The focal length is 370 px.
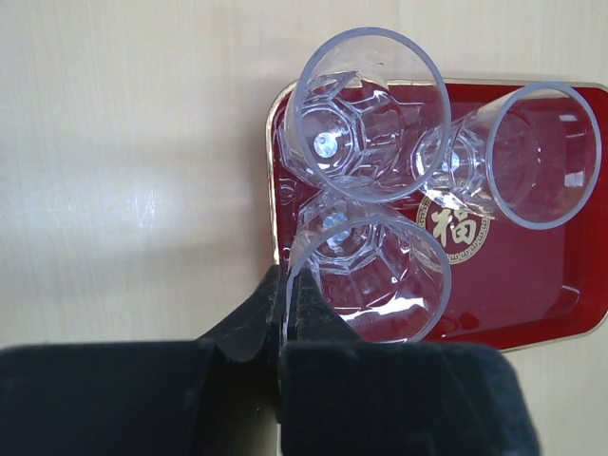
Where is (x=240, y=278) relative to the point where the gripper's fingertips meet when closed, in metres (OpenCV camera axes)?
(-0.030, 0.009, 0.054)

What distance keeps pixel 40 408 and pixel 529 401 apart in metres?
0.325

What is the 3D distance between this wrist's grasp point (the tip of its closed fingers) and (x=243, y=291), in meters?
0.064

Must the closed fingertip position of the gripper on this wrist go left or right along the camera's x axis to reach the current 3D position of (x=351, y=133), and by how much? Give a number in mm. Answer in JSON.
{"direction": "right", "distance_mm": 29}

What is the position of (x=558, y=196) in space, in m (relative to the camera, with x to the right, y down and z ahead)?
(0.119, -0.018, 0.174)

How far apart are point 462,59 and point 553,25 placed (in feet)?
0.242

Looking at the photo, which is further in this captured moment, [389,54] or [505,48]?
[505,48]

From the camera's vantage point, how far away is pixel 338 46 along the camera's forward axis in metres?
0.138

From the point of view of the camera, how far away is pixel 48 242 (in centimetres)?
17.6

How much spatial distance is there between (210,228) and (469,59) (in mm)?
185

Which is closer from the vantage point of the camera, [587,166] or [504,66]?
[587,166]

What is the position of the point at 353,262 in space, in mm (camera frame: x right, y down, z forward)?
(24, 15, 189)

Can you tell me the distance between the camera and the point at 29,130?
0.169 meters

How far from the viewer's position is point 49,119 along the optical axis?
6.70 inches

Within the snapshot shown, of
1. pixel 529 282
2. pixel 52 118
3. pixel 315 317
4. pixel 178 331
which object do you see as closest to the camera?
pixel 315 317

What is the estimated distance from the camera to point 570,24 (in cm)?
24.3

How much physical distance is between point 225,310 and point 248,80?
123 mm

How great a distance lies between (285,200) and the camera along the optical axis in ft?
0.648

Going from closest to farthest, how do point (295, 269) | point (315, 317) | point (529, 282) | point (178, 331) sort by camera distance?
point (315, 317)
point (295, 269)
point (178, 331)
point (529, 282)

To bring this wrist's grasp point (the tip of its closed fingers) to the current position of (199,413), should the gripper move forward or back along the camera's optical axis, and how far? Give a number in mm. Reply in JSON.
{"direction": "back", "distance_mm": 114}

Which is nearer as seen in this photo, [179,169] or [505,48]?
[179,169]

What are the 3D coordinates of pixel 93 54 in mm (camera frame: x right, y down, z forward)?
(-100, -84, 172)

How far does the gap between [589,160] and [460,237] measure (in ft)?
0.270

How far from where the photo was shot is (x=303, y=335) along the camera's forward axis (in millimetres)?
80

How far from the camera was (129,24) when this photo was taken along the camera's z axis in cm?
17.4

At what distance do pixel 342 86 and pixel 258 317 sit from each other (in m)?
0.136

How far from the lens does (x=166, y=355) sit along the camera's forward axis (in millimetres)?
33
